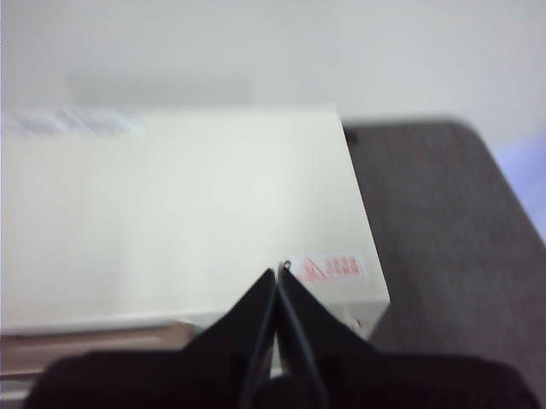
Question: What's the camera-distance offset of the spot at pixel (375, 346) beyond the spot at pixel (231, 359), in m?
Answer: 0.394m.

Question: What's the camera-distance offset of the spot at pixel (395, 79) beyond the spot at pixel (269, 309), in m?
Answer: 0.514m.

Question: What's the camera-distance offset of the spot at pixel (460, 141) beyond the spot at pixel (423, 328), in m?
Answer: 0.215m.

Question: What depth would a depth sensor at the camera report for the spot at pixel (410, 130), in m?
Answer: Roughly 0.694m from the viewpoint.

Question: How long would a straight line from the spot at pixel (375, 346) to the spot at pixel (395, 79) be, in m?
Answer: Close to 0.407m.

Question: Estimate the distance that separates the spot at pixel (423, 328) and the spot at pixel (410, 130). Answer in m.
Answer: ~0.366m

